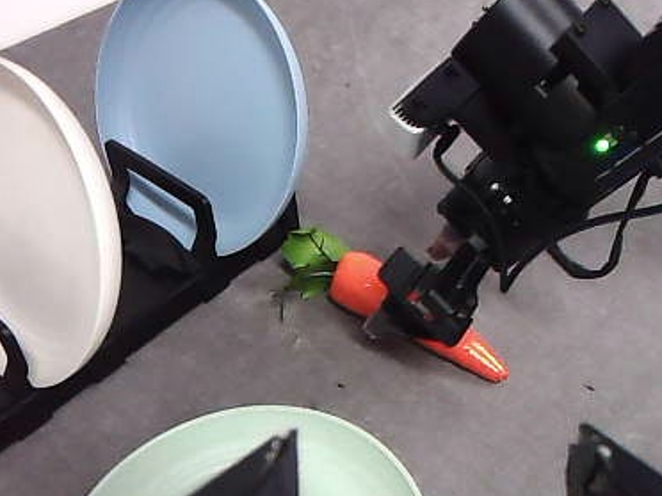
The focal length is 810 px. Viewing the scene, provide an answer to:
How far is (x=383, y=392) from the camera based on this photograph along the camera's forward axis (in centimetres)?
53.1

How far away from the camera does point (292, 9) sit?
34.73 inches

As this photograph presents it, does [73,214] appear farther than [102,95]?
No

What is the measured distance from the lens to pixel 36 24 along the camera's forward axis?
2.825ft

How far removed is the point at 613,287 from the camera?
0.58 metres

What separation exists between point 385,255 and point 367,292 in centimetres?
7.6

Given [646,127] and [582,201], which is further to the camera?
[582,201]

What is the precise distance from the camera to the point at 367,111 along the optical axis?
2.472ft

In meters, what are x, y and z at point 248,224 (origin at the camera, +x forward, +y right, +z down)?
(0.579, -0.057, -0.016)

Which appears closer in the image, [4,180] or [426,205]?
[4,180]

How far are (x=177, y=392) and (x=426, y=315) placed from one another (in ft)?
0.57

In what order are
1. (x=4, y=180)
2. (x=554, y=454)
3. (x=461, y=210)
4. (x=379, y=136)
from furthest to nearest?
1. (x=379, y=136)
2. (x=4, y=180)
3. (x=554, y=454)
4. (x=461, y=210)

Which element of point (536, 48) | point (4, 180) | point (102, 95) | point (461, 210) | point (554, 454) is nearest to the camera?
point (536, 48)

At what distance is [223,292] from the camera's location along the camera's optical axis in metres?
0.60

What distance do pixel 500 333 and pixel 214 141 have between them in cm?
24.7

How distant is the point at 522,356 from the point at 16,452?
1.068 ft

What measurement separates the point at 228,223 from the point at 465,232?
0.620 ft

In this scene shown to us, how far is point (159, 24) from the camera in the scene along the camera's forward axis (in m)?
0.61

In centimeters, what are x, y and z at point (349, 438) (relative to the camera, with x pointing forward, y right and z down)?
(47.9, 1.1, 11.4)

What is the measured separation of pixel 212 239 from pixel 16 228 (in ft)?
0.40

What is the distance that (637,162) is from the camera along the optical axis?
0.39m

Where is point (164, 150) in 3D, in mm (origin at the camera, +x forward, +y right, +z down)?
(624, -121, -72)

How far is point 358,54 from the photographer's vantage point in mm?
819
